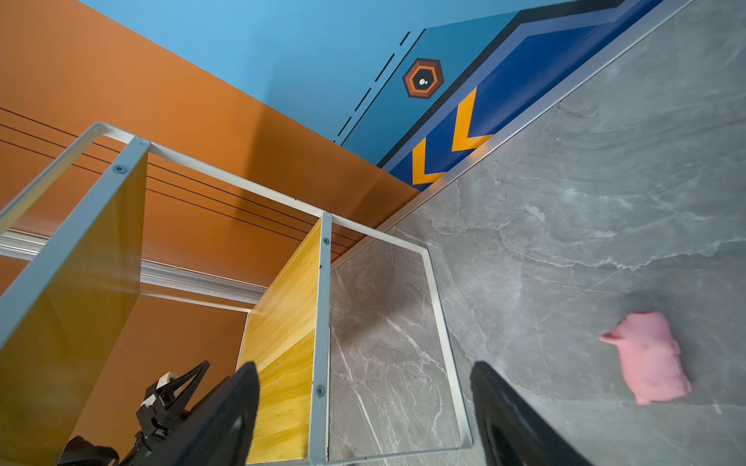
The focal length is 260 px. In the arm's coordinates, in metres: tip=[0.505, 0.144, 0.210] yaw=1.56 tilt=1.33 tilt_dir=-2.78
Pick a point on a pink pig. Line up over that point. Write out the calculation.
Pink pig: at (656, 381)
Where the gripper would land: (596, 403)
Error right in the image ≈ 0.042 m
Error up in the image ≈ 0.005 m
Image right, in the arm's axes = (cos(yaw), sin(yaw)) = (cos(1.56), sin(1.56)) = (0.011, 1.000)
Image up, in the arm's axes = (-sin(yaw), cos(yaw)) = (-1.000, 0.011)
Move = error right × image right + error up × image up = 0.042 × (0.011, 1.000) + 0.005 × (-1.000, 0.011) = (-0.005, 0.042) m
Goal = tip + move = (0.505, 0.144) + (-0.005, 0.042) = (0.500, 0.186) m
Length of the move = √((-0.005)² + 0.042²) = 0.042 m
Already lined up (within 0.02 m)? 0.042 ≥ 0.02, so no
